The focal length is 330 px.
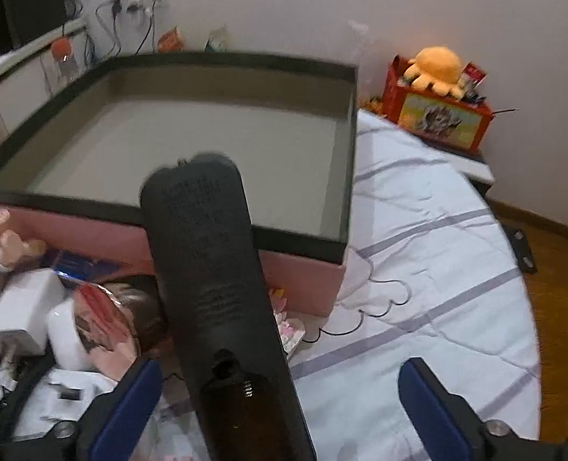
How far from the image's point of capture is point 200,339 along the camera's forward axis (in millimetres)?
118

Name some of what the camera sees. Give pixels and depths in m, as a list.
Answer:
- black remote [219,291]: 0.123 m
- open pink box [69,203]: 0.153 m

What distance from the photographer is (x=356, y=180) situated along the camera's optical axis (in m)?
0.259

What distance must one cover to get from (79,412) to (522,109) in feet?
4.684

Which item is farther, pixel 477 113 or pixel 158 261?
pixel 477 113

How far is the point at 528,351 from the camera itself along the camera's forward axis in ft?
0.540

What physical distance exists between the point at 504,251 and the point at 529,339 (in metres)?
0.076

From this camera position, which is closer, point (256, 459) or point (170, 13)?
point (256, 459)

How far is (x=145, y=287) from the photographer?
133 millimetres

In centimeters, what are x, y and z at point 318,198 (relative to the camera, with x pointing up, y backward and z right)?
(2.3, -23.8, 2.5)

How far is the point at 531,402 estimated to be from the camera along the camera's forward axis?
0.460 feet

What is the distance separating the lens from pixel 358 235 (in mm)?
219

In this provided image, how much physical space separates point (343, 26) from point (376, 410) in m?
1.018

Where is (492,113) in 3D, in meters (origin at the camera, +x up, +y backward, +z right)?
(0.377, -0.820, 0.627)

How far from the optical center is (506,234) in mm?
1264

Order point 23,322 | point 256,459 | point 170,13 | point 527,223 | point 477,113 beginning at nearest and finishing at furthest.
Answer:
point 256,459 → point 23,322 → point 477,113 → point 170,13 → point 527,223

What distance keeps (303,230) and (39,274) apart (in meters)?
0.173

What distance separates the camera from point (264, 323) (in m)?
0.122
